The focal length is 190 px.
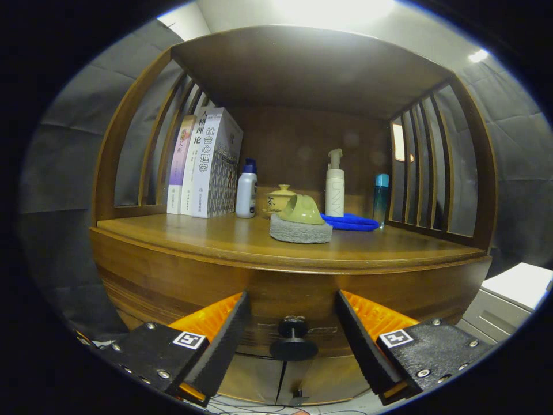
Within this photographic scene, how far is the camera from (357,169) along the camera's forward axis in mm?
481

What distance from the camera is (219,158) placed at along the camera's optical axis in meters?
0.361

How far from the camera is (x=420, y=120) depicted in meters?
0.299

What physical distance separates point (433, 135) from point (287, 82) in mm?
352

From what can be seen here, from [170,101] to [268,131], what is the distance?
291 millimetres

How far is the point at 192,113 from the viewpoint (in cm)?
35.7

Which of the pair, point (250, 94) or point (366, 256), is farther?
point (250, 94)

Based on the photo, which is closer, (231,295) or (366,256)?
(231,295)

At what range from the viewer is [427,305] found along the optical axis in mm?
126

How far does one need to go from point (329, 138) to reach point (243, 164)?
0.252 metres

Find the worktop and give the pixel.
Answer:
(239, 236)

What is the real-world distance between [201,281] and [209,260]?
0.025 metres

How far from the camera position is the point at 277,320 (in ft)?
0.452

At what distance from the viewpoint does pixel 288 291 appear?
0.138 m

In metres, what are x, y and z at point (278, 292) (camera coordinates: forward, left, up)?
(0.139, -0.001, -0.079)

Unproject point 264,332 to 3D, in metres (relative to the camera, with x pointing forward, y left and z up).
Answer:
(0.138, 0.014, -0.131)

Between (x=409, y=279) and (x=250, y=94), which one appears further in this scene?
(x=250, y=94)

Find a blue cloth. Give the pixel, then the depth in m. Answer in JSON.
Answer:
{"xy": [349, 222], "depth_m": 0.324}

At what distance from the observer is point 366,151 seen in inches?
18.74

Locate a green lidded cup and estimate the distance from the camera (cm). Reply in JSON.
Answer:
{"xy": [302, 210], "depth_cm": 22.4}
